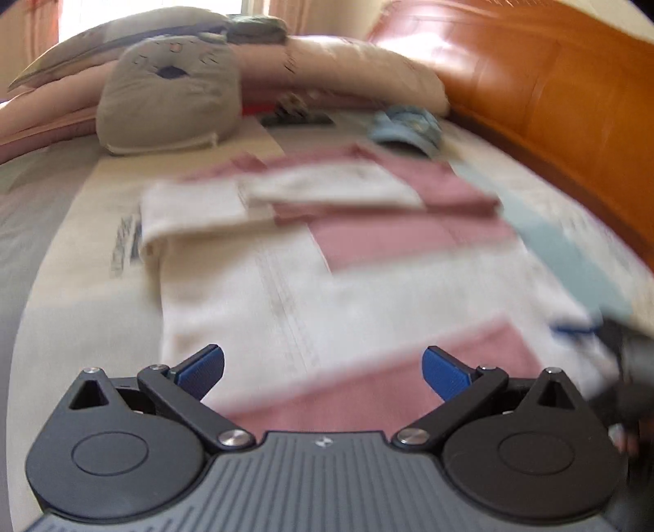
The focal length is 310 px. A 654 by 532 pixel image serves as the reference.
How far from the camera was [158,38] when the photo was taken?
450mm

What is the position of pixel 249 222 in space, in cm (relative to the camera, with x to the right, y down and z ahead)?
(-7.2, -5.2, 28.8)

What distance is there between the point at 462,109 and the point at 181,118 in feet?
3.07

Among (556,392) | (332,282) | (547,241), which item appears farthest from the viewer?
(547,241)

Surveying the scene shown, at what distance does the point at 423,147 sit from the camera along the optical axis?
0.56 metres

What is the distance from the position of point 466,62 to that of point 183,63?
965mm

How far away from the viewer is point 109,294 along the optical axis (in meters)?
0.22

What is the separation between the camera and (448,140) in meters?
0.72

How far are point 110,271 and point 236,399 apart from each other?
180 millimetres

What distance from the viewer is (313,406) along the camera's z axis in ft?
0.57

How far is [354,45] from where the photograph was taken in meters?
0.76

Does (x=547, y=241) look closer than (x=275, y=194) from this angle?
No

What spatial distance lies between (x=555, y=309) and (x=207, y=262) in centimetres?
36.9

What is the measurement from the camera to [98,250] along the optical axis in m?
0.26

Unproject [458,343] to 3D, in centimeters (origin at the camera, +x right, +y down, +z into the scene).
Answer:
(10.8, 5.5, 22.5)

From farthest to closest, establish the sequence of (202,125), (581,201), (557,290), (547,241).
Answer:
(581,201) > (202,125) > (547,241) > (557,290)

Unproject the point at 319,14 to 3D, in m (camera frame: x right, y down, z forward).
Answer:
(-0.036, -2.003, 1.709)

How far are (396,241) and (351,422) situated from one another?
7.87 inches

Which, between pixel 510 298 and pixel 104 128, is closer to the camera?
pixel 510 298

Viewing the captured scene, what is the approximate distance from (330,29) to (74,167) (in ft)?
7.61

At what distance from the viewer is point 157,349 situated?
191 millimetres

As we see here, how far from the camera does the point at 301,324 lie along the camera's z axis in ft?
0.73
